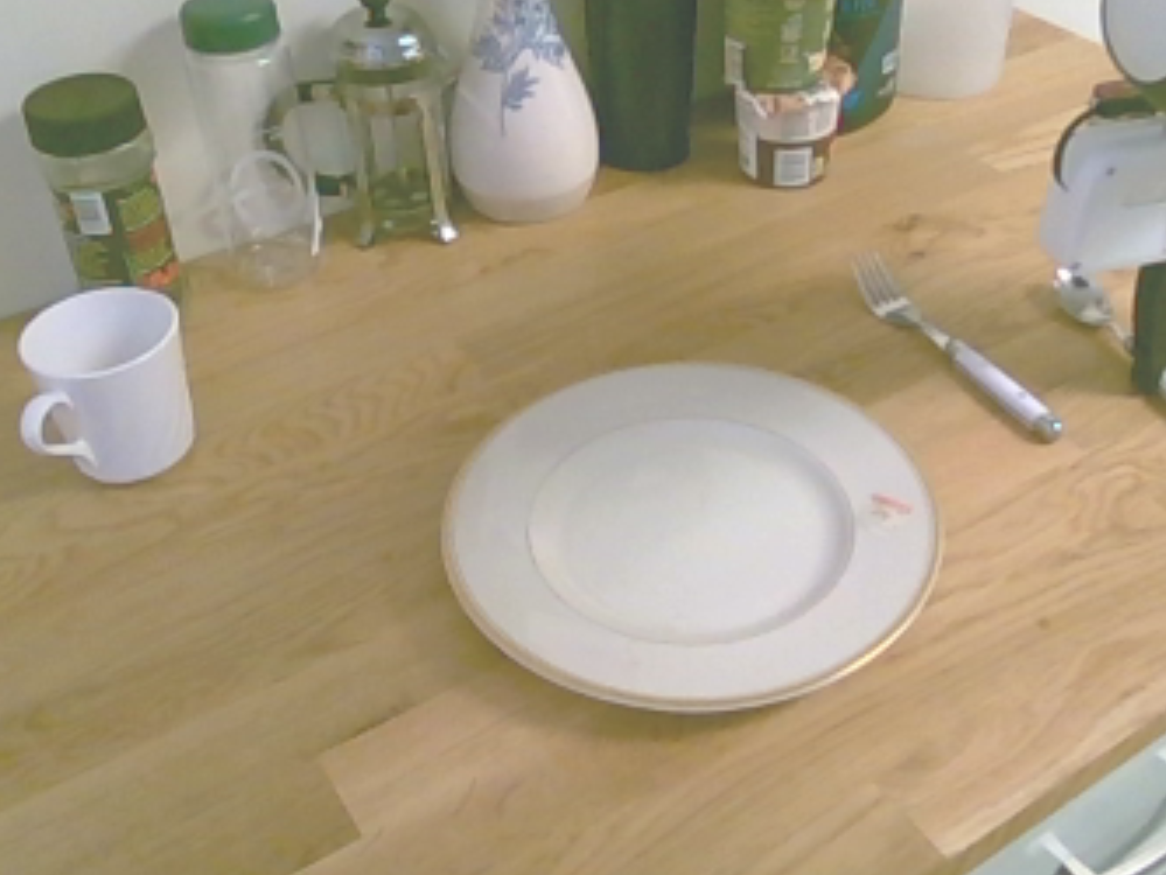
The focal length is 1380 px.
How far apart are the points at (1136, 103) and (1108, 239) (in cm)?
7.3
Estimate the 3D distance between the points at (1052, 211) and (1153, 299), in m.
0.099
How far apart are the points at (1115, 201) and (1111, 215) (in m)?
0.008
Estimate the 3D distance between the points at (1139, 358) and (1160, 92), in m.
0.274
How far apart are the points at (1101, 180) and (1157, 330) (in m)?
0.127
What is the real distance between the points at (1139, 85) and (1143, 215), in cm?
15.4
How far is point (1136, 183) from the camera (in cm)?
72.6
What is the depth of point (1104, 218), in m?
0.729
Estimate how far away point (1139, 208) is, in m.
0.732
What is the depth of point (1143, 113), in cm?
71.5
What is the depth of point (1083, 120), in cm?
70.9
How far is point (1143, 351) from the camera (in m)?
0.819
